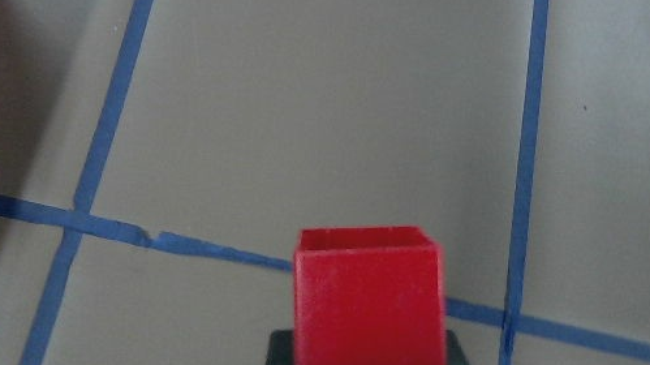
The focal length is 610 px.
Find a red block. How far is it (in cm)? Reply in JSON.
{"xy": [369, 283], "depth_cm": 12.8}
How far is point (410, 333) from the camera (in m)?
0.13
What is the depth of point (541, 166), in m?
0.36
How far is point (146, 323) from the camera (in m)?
0.30
